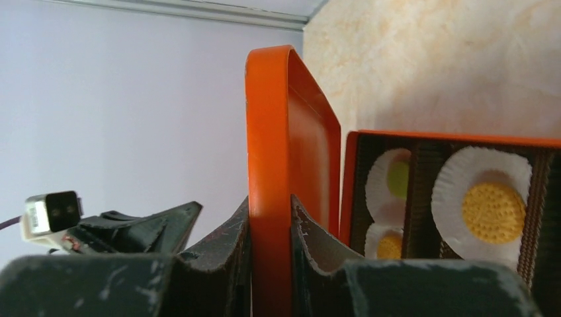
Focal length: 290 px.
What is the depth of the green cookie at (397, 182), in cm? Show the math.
Actual size ~ 4.0 cm
Edges: (396, 196), (399, 162)
Size in the image = sqrt((399 - 396)**2 + (196 - 162)**2) = 34 px
Distance from the camera = focal length * actual size / size in the image = 290 * 4.0 / 34 = 34.1 cm
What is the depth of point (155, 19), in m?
0.644
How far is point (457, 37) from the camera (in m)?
0.269
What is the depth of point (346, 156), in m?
0.366
